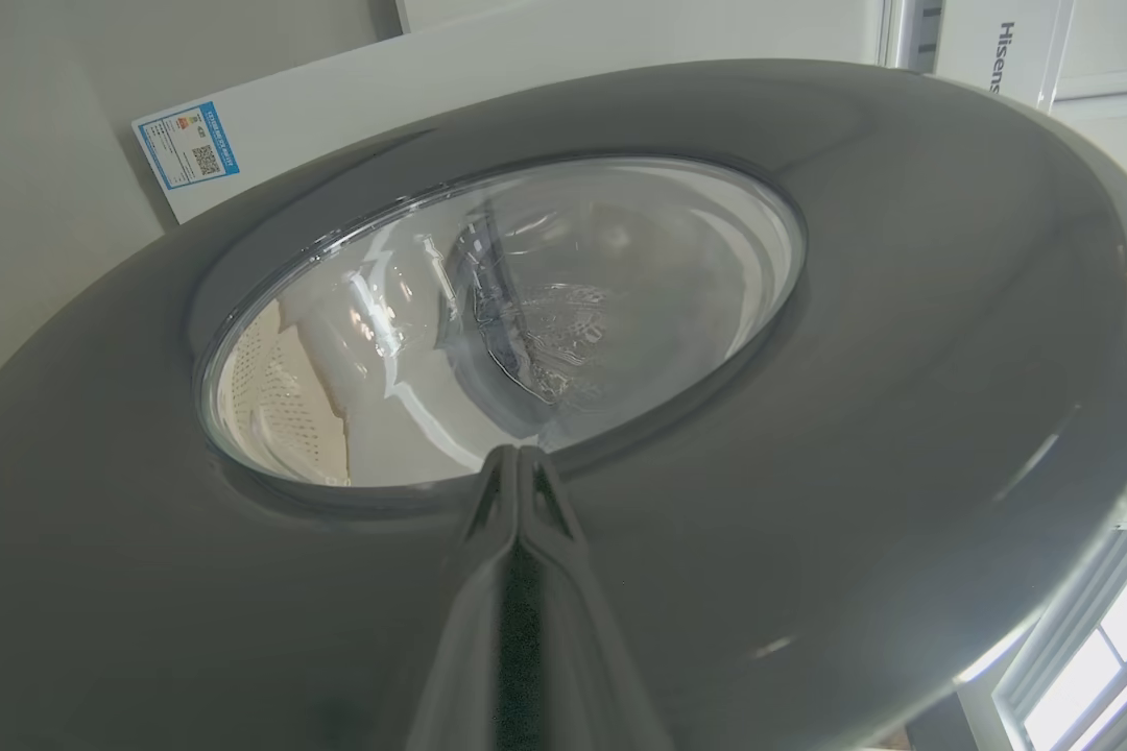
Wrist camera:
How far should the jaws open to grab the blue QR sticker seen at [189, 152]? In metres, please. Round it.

0.07 metres

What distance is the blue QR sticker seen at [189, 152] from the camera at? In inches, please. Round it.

20 inches

